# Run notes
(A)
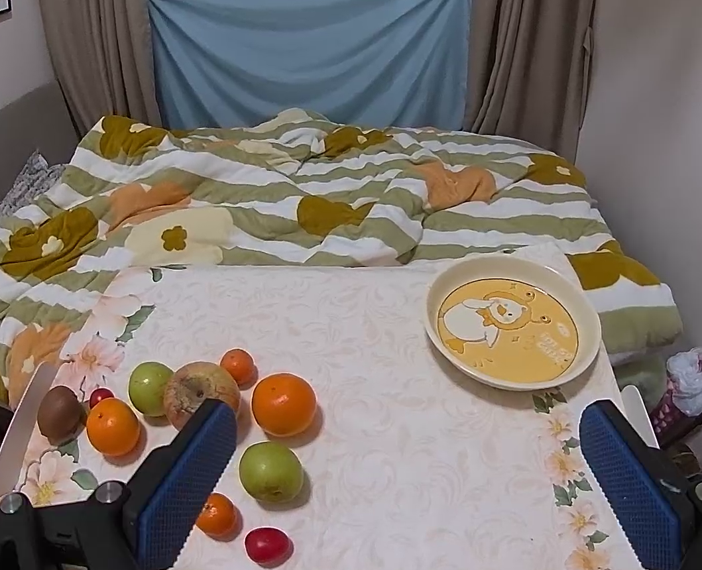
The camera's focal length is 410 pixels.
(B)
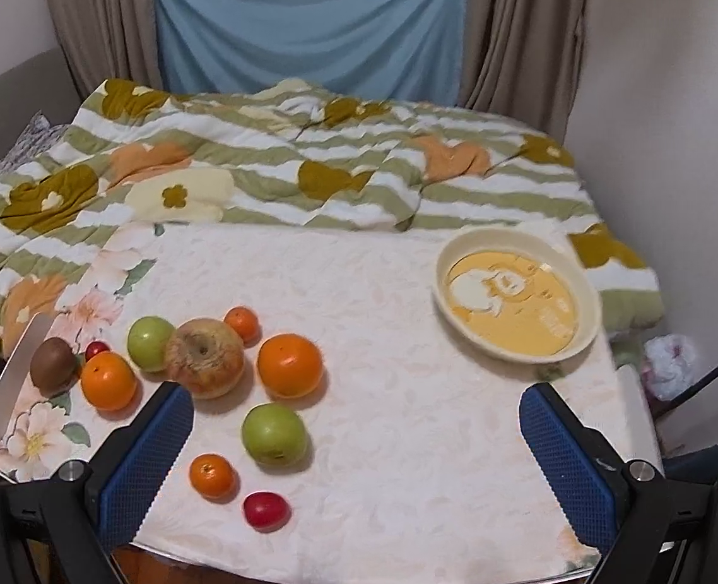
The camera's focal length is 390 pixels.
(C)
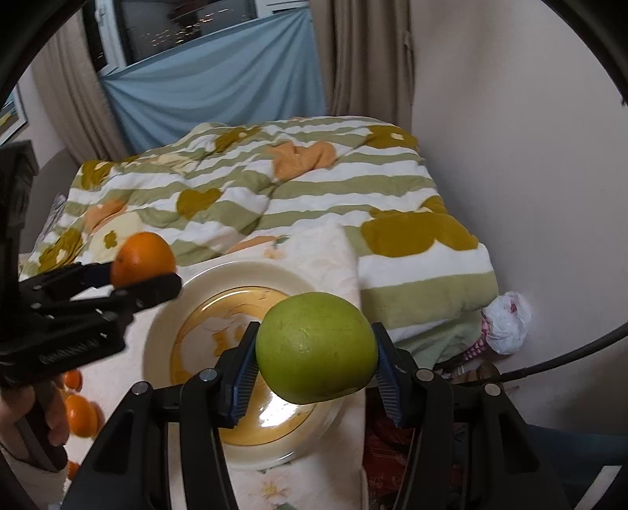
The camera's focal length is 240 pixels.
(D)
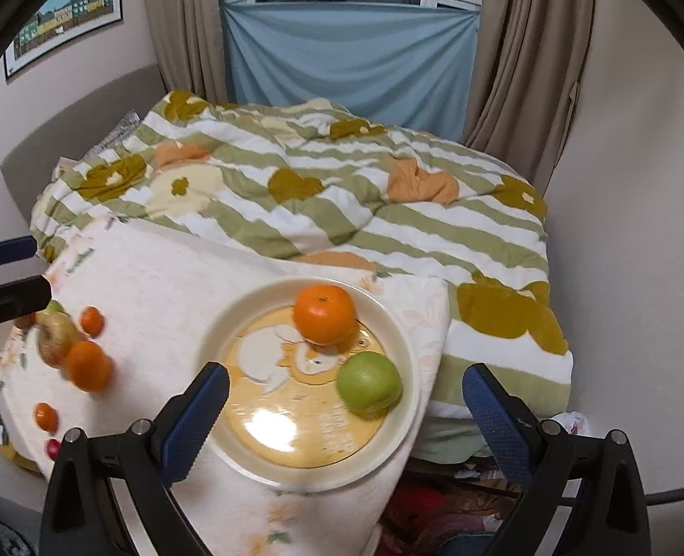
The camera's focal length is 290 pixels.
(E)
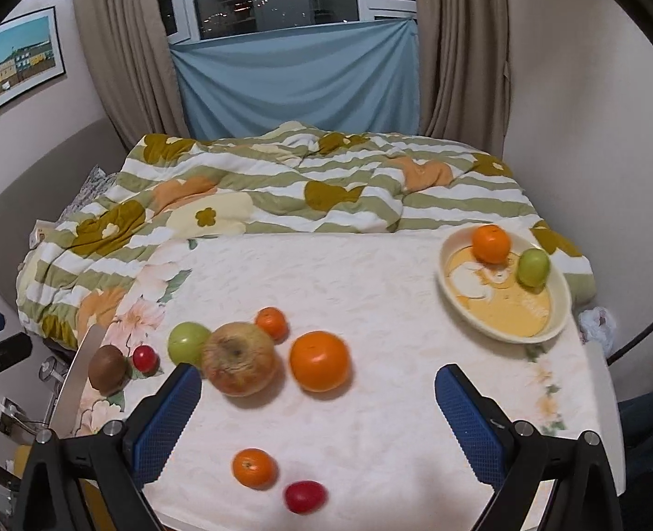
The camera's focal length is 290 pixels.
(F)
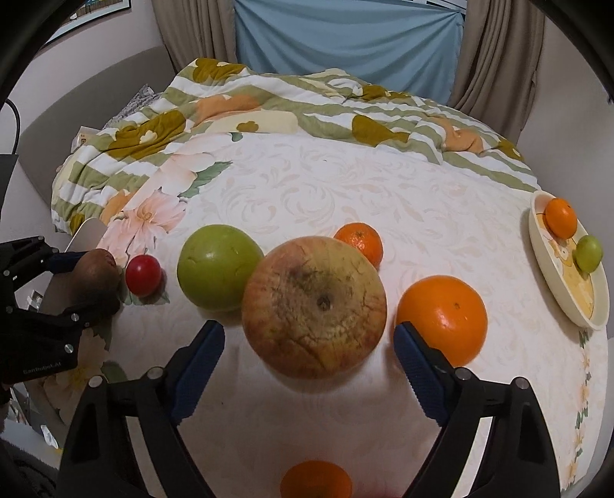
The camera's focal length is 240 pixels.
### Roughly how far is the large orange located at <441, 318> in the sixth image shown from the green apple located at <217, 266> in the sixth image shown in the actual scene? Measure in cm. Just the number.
11.8

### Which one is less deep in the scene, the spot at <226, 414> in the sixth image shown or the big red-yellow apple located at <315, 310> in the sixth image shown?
big red-yellow apple located at <315, 310> in the sixth image shown

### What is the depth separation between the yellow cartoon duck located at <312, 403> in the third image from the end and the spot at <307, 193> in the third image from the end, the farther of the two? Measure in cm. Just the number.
45.2

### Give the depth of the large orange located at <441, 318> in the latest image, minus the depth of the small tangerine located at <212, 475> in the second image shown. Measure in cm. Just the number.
-15.5

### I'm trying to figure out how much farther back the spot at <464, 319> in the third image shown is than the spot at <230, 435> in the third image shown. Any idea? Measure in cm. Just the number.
26.1

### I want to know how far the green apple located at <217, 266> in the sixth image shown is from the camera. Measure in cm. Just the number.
11.8

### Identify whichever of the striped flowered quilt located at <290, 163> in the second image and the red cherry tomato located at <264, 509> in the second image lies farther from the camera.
striped flowered quilt

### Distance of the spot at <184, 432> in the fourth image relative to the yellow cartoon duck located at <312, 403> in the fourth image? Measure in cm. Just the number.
17.8

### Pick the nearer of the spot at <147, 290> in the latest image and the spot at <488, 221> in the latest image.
spot at <147, 290> in the latest image

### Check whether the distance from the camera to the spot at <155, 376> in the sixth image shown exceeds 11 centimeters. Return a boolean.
False

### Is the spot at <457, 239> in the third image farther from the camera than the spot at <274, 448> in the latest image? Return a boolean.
True

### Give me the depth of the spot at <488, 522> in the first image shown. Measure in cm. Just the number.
27.6

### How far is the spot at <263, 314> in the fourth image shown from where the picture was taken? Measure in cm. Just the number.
28.2

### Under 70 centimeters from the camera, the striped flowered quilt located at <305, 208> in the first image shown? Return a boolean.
False

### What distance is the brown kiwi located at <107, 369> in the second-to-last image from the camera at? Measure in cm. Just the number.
24.4

